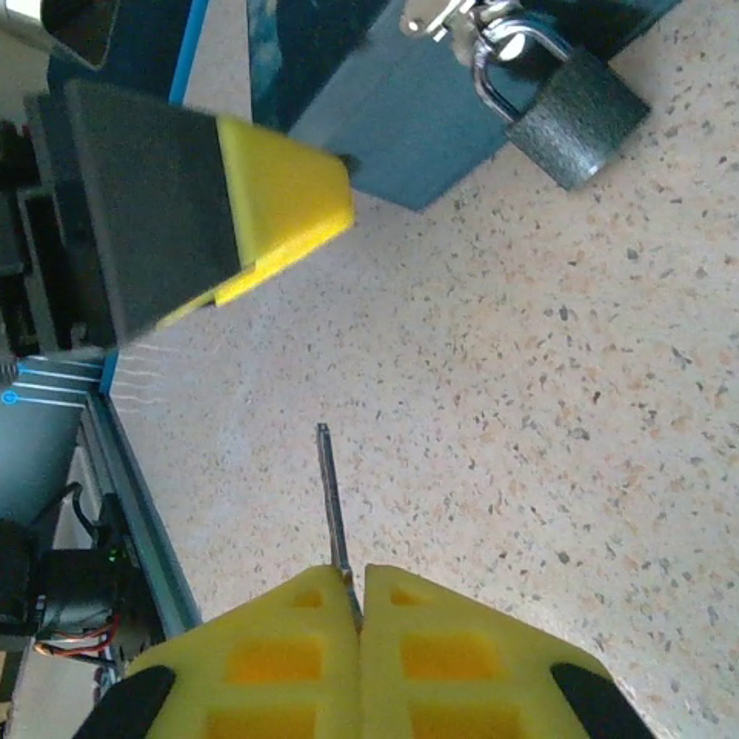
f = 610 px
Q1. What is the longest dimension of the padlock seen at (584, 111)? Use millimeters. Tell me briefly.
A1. It measures roughly 48 mm.

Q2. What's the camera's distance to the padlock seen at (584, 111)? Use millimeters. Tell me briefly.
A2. Depth: 163 mm.

